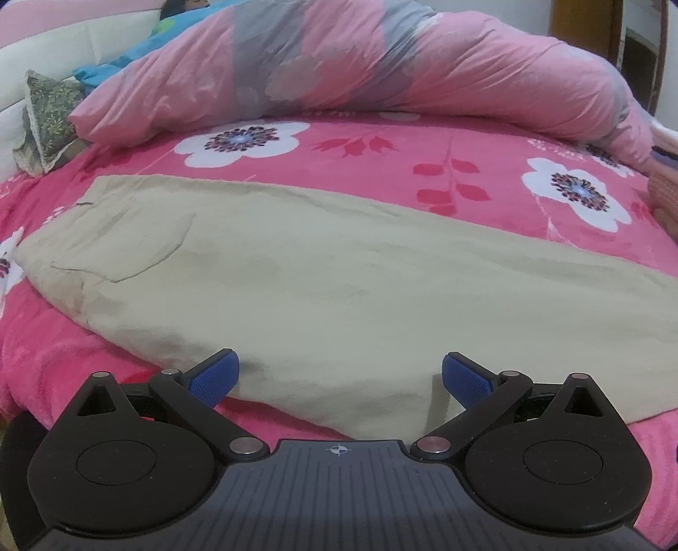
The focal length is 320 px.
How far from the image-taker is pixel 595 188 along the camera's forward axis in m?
0.453

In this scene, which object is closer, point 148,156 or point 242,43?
point 242,43

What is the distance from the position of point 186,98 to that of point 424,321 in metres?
0.568

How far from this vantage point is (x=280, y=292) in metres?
0.222

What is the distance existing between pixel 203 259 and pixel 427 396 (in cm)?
19.1

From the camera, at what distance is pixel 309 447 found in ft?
0.206

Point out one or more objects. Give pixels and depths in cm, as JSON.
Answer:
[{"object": "bed", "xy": [381, 148], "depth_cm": 48.9}]

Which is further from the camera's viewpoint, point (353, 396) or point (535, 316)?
point (535, 316)

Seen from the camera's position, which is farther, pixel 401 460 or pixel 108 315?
pixel 108 315

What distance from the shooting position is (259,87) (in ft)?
1.681

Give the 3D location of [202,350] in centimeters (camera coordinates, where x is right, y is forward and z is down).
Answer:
(-7.8, 16.7, 4.0)

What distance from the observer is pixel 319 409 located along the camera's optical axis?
0.502 feet

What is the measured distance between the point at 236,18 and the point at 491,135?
56.1 cm

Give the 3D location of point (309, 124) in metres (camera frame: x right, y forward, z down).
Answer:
(-0.058, 0.571, -0.303)

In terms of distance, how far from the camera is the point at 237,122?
0.584m

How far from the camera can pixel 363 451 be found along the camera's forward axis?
0.203ft

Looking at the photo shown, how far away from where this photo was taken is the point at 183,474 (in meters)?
0.049

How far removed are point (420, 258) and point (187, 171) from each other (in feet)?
1.222
